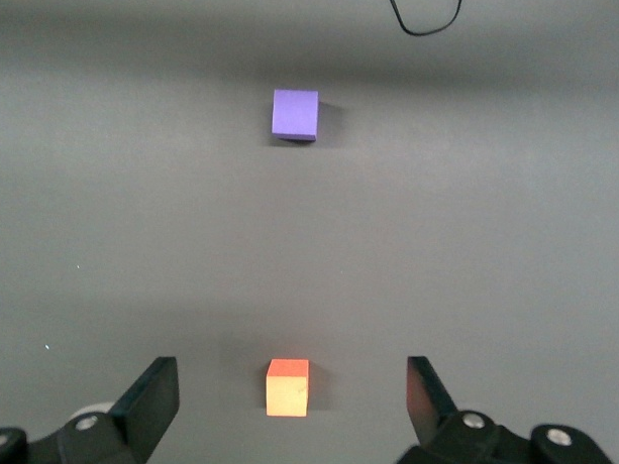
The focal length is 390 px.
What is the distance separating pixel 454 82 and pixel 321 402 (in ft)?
1.783

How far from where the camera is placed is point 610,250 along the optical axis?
59.1 centimetres

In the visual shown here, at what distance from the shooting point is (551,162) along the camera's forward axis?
58.2 cm

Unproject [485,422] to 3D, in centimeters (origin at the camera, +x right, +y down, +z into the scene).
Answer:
(4.6, 5.0, 10.2)

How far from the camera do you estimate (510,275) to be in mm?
602

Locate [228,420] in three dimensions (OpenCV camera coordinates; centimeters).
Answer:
(-13.5, 31.4, 64.8)

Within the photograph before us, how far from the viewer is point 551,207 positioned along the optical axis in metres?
0.588

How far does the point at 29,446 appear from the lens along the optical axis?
0.345 feet

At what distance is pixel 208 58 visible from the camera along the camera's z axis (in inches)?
23.25

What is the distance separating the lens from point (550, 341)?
1.997ft

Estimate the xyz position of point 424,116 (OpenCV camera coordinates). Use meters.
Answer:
(0.172, -0.173, 0.584)

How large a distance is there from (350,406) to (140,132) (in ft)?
1.806

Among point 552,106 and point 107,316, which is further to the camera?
point 107,316

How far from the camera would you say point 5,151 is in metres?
0.620

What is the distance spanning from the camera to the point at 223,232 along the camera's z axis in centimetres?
61.6

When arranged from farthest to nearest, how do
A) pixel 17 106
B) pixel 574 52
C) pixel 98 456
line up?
pixel 17 106 > pixel 574 52 > pixel 98 456

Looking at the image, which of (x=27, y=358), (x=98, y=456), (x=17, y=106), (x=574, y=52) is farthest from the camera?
(x=27, y=358)

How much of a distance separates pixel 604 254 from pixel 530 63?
1.023ft

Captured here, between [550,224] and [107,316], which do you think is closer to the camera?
[550,224]

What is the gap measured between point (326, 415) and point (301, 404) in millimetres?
84

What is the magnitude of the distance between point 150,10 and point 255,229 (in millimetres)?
368

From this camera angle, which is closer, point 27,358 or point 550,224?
point 550,224
